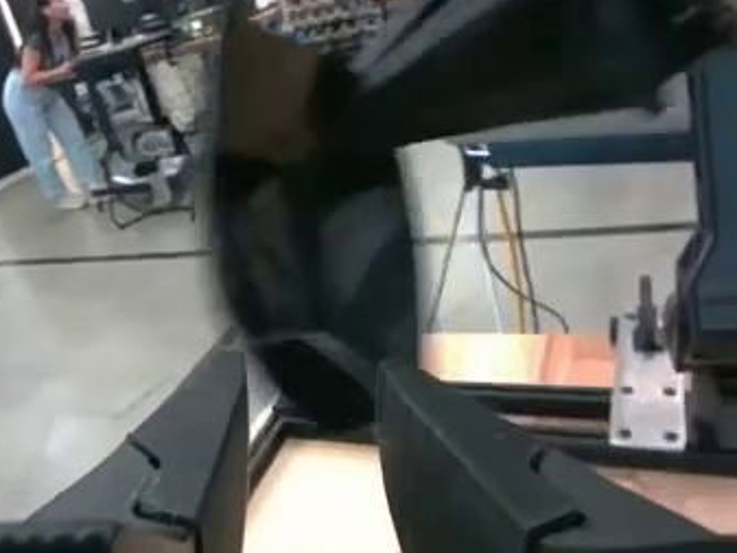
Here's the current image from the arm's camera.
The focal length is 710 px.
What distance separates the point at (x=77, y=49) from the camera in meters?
4.13
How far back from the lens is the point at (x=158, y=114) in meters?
4.44
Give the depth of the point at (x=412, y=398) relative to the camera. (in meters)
0.09
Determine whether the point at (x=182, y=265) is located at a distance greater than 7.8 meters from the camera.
Nope
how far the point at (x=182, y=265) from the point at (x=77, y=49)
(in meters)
1.78
